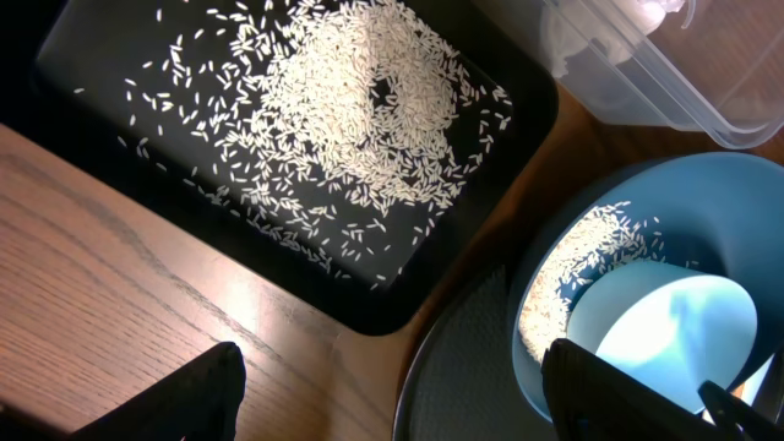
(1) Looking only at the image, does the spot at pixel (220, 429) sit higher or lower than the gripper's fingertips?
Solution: lower
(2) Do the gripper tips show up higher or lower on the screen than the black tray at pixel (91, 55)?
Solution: lower
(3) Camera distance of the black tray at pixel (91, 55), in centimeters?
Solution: approx. 23.1 centimeters
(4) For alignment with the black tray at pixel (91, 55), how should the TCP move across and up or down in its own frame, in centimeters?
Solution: left by 17.8 centimeters, up by 5.8 centimeters
